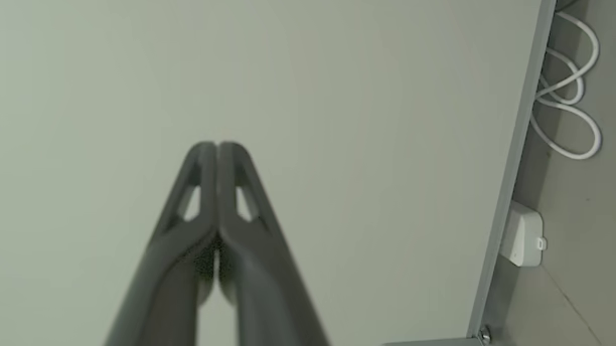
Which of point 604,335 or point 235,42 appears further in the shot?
point 604,335

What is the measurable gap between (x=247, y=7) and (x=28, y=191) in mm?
431

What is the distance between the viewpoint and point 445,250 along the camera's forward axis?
878 millimetres

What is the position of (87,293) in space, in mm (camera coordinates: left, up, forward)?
(377, -208, 812)

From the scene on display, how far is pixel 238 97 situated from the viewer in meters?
0.68

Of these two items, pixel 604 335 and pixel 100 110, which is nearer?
pixel 100 110

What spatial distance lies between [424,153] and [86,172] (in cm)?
50.6

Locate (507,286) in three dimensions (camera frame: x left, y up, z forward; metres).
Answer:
(-0.361, -0.206, 0.998)

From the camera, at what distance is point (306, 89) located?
0.69m

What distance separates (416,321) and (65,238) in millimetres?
632

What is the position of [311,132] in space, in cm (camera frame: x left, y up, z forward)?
(-0.3, 5.9, 72.4)

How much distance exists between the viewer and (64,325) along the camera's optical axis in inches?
33.16

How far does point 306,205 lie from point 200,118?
222 millimetres

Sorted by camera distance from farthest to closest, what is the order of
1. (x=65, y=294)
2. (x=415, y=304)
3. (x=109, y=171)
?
(x=415, y=304), (x=65, y=294), (x=109, y=171)

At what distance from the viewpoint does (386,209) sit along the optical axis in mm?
817

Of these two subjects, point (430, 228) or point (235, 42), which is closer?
point (235, 42)

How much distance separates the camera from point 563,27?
0.77 metres

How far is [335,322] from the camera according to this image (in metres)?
0.93

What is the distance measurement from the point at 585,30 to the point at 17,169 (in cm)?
82.8

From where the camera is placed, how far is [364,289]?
2.950 feet

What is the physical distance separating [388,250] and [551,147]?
29.9cm

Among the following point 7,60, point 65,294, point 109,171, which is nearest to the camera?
point 7,60

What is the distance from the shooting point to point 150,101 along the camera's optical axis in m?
0.66
